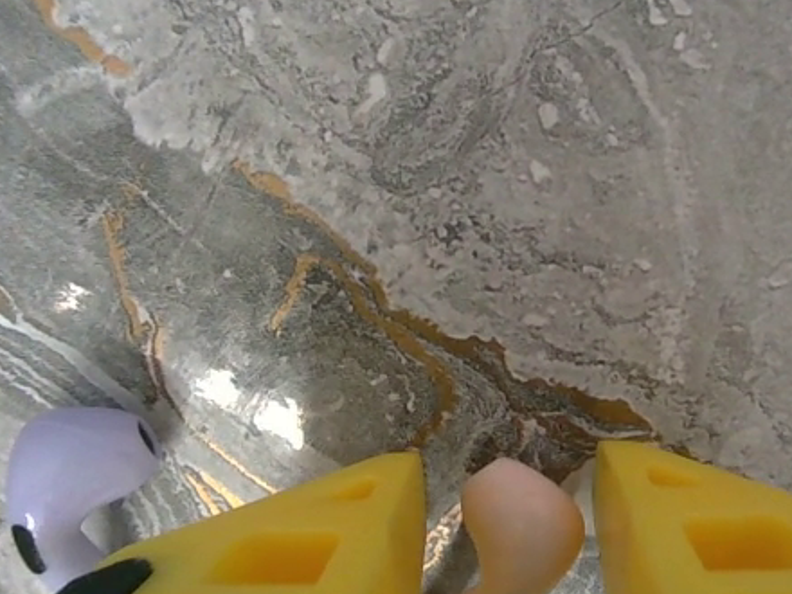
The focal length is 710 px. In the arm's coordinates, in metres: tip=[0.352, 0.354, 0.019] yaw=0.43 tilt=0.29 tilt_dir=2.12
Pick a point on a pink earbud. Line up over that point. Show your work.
Pink earbud: at (517, 524)
Spot straight below the gripper: (508, 481)
Offset right in the picture ≈ 0.002 m
Offset up in the picture ≈ 0.001 m
Picture right, in the arm's axes = (cos(yaw), sin(yaw)) = (cos(0.43), sin(0.43)) = (0.909, 0.417)
Picture up, in the arm's axes = (-sin(yaw), cos(yaw)) = (-0.417, 0.909)
Move = offset right × picture right + offset up × picture up = 0.002 × (0.909, 0.417) + 0.001 × (-0.417, 0.909) = (0.001, 0.002) m
Goal = tip + move = (0.352, 0.354) + (0.001, 0.002) = (0.353, 0.356) m
Distance to move = √(0.001² + 0.002²) = 0.002 m
Lined up before moving (within 0.02 m)? 0.002 < 0.02, so yes
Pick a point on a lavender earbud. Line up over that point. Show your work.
Lavender earbud: at (76, 474)
Spot straight below the gripper: (508, 481)
Offset right in the picture ≈ -0.052 m
Offset up in the picture ≈ 0.006 m
Picture right, in the arm's axes = (cos(yaw), sin(yaw)) = (cos(0.43), sin(0.43)) = (0.909, 0.417)
Picture up, in the arm's axes = (-sin(yaw), cos(yaw)) = (-0.417, 0.909)
Move = offset right × picture right + offset up × picture up = -0.052 × (0.909, 0.417) + 0.006 × (-0.417, 0.909) = (-0.050, -0.016) m
Goal = tip + move = (0.352, 0.354) + (-0.050, -0.016) = (0.302, 0.338) m
Distance to move = √((-0.050)² + (-0.016)²) = 0.052 m
Lined up before moving (within 0.02 m)? 0.052 ≥ 0.02, so no
